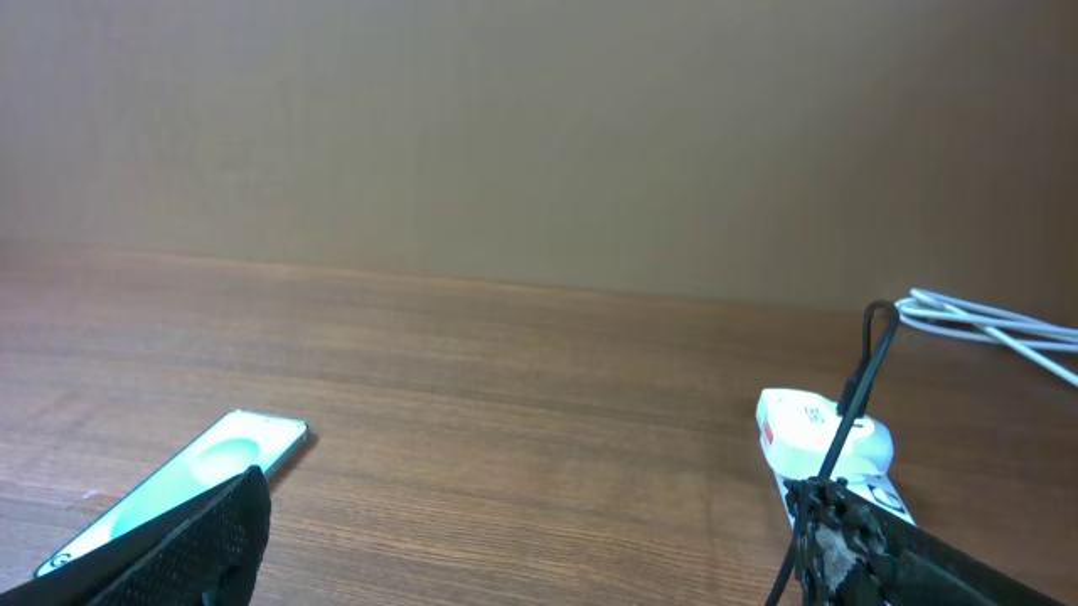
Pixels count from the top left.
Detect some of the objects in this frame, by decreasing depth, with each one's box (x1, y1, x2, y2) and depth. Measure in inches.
white cable: [896, 288, 1078, 387], 23.3 in
white plug adapter: [756, 389, 915, 524], 12.9 in

